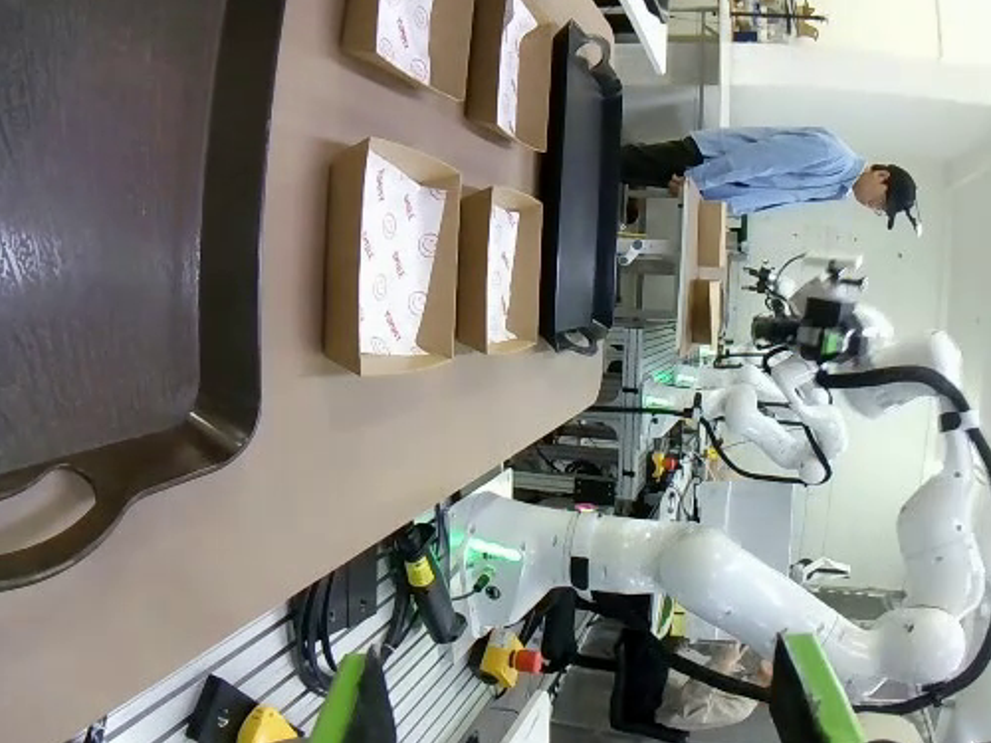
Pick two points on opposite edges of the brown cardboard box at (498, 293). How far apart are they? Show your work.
Physical span: about 15.6 cm
Edge pixels: (496, 353), (502, 187)
Span in pixels = sqrt((502 - 496)^2 + (353 - 187)^2) = 166 px
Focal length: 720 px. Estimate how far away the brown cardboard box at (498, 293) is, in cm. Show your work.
Distance = focal length * physical span / span in pixels = 720 * 15.6 / 166 = 67.7 cm
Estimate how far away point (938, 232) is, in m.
4.67
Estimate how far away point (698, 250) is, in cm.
268.0
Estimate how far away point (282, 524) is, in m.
0.39
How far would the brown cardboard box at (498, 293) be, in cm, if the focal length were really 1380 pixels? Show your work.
Distance = focal length * physical span / span in pixels = 1380 * 15.6 / 166 = 129.7 cm
